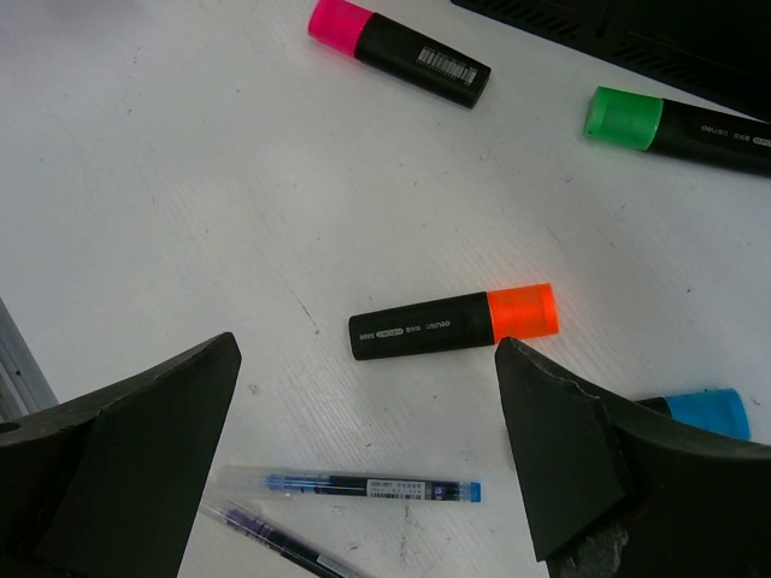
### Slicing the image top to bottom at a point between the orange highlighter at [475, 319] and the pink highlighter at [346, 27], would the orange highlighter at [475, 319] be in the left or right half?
Right

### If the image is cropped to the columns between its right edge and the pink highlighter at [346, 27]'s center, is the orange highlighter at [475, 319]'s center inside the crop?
Yes

